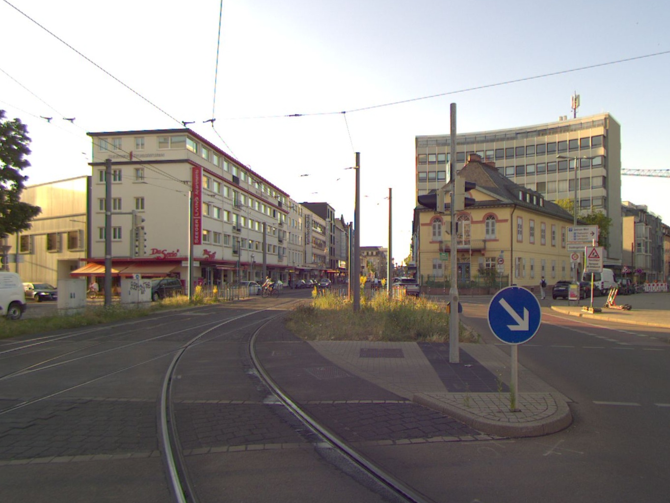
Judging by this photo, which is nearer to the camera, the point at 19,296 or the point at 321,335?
the point at 321,335

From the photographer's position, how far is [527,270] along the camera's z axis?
5288cm

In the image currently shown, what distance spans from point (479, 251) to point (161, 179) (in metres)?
33.1

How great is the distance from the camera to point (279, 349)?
33.6 feet

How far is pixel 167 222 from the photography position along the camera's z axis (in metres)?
48.8

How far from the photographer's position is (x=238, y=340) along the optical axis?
11704 millimetres

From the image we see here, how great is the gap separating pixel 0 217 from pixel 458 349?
27.2m

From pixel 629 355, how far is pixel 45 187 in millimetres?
61974

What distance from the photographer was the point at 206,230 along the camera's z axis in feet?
178

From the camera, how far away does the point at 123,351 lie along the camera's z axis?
9.91 metres

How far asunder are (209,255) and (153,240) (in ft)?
18.4

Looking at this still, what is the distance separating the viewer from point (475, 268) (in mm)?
50315

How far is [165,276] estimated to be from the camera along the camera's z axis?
48.1m

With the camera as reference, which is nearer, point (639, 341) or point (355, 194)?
point (639, 341)

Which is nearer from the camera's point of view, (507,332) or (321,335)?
(507,332)

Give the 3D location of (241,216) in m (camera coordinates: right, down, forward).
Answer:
(-12.46, -4.52, 65.45)

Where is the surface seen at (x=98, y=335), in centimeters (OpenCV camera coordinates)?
(-637, 218, 1320)

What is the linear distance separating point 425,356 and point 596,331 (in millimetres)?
7883

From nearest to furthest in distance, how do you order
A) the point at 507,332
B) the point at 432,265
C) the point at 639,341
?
the point at 507,332 → the point at 639,341 → the point at 432,265

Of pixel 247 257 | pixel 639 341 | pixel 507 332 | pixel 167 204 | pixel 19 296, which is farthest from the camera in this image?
pixel 247 257

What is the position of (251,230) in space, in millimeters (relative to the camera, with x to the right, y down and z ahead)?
(-11738, -2751, 68287)

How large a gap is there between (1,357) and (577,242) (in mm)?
29203

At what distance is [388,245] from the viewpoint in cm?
2757
